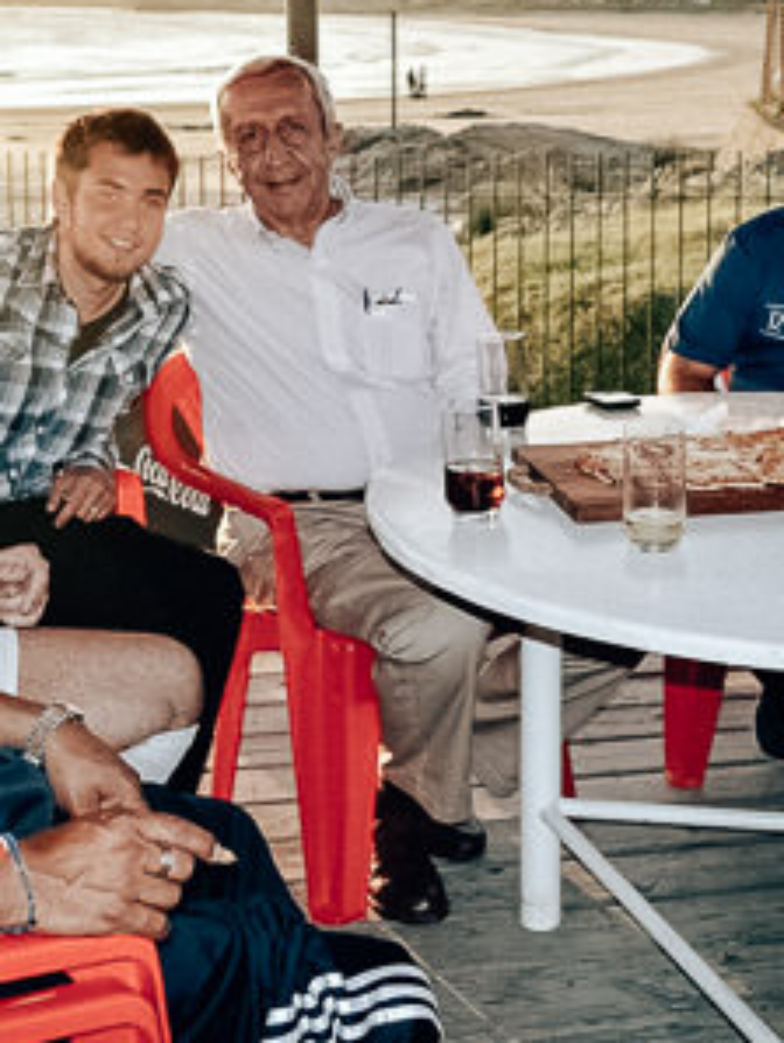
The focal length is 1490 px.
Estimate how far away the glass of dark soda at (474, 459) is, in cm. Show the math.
Endpoints: (475, 403), (475, 517)
True size ≈ 16.7 cm
Size in pixels = 517 - 403 = 114 px
Distance = focal length · true size / size in pixels = 1490 · 16.7 / 114 = 218.3 cm
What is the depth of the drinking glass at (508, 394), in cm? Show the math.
Endpoints: (499, 330), (510, 458)
True size ≈ 20.4 cm
Size in pixels = √((510 - 499)² + (458 - 330)²) = 128 px
Distance = focal length · true size / size in pixels = 1490 · 20.4 / 128 = 237.5 cm
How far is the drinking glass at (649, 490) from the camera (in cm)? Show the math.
Endpoints: (653, 429), (653, 552)
True size ≈ 16.5 cm
Size in pixels = 552 - 429 = 123 px
Distance = focal length · true size / size in pixels = 1490 · 16.5 / 123 = 199.9 cm
